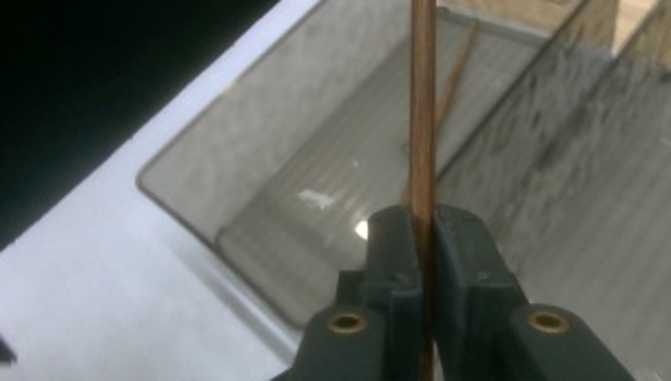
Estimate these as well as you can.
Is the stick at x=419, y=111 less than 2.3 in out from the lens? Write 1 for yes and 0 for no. 0
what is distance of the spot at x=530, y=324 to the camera around 67 mm
